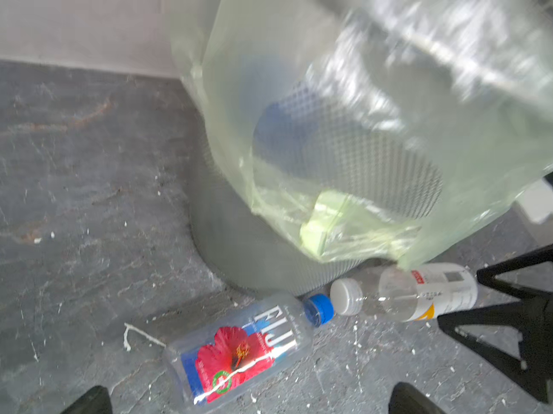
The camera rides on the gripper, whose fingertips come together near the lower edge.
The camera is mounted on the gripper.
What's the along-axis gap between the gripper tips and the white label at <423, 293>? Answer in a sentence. Depth-wise, along the approach, the white label at <423, 293> lies in front of the fingers by 21 centimetres.
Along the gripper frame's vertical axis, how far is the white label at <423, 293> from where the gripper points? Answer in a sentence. The gripper's vertical error to the white label at <423, 293>, expressed in its own frame, is 11 centimetres down.
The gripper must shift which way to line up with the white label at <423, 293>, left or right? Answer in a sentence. The side of the gripper that the white label at <423, 293> is on is the right.
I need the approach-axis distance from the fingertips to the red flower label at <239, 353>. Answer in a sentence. Counting only the direction the gripper points, the red flower label at <239, 353> is ahead of the jaw tips by 11 centimetres.
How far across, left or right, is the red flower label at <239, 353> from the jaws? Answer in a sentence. The lateral move that lines the hand up with the red flower label at <239, 353> is 1 centimetre to the left.
